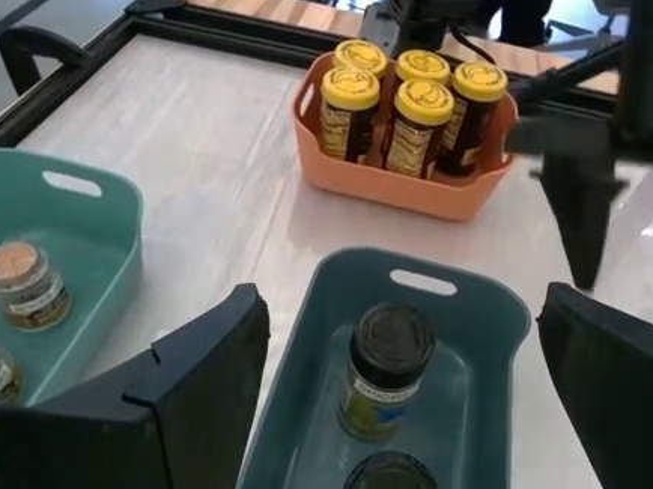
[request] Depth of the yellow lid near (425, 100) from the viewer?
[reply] ~0.41 meters.
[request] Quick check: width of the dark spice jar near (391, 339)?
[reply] ~0.04 meters.
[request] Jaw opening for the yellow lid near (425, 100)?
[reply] ~0.05 meters.
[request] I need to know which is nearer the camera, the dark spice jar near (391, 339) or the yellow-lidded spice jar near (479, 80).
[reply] The dark spice jar.
